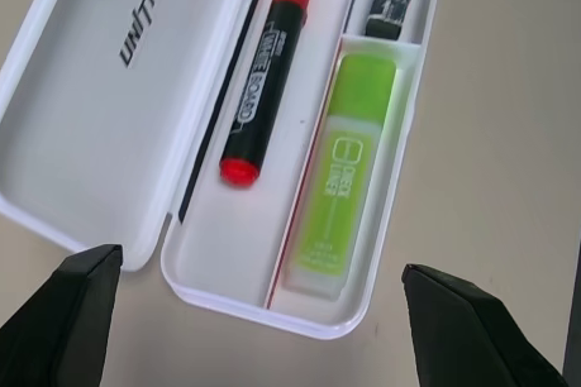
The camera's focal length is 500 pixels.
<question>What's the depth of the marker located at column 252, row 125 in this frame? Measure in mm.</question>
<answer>221</answer>
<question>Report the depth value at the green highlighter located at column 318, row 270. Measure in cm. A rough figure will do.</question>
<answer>20</answer>
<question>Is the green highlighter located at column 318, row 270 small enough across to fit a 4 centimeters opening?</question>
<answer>Yep</answer>
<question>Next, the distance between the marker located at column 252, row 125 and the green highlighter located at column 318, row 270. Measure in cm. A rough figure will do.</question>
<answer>7</answer>
